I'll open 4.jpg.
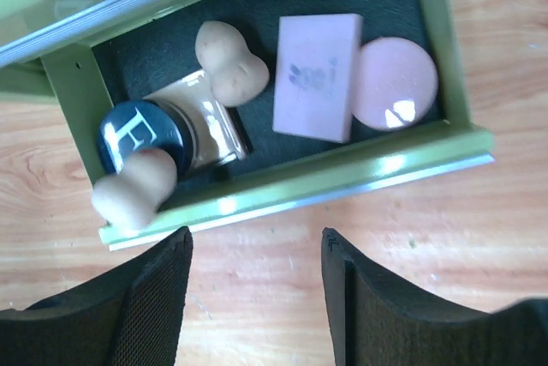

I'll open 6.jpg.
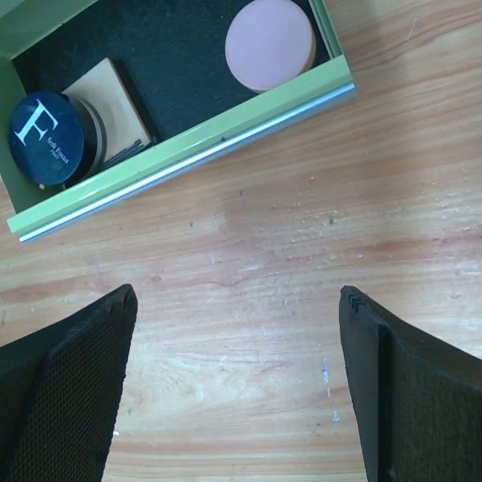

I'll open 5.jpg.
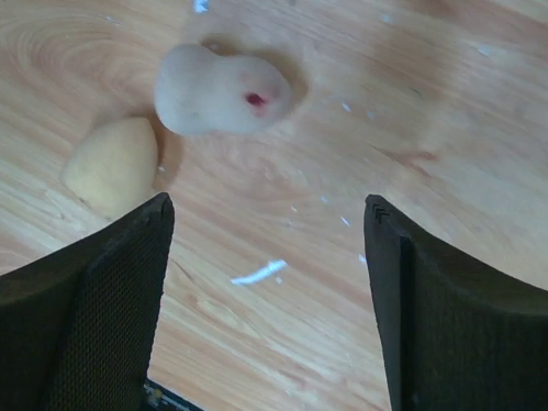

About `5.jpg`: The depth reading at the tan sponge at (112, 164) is 207 mm.
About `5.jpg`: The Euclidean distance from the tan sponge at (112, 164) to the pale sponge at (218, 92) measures 62 mm.
